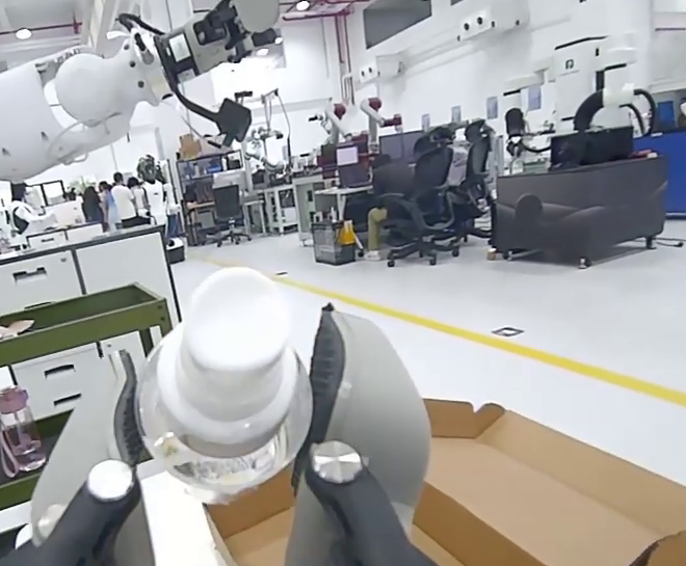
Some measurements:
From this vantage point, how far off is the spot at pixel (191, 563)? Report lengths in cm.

51.2cm.

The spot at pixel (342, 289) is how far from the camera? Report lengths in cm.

400.9cm.

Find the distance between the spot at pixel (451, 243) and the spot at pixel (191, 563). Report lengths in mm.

4583mm.

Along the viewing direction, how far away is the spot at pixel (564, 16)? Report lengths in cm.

561.0cm.

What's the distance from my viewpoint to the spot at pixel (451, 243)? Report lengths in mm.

4907mm.

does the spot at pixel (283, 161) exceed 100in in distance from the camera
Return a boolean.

True

